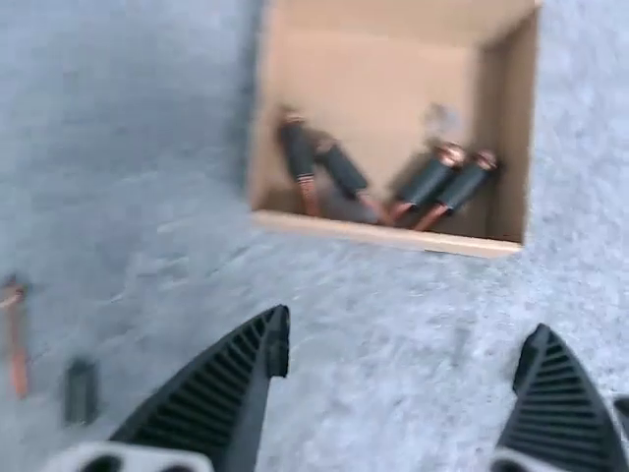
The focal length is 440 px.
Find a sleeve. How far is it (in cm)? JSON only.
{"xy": [82, 388], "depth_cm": 29.0}
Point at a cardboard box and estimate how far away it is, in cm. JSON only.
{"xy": [393, 237], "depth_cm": 25.3}
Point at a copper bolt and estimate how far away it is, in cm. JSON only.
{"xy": [15, 335], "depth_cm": 29.3}
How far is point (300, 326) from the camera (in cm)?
29.3
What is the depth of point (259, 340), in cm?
10.4
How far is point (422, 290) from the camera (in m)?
0.295
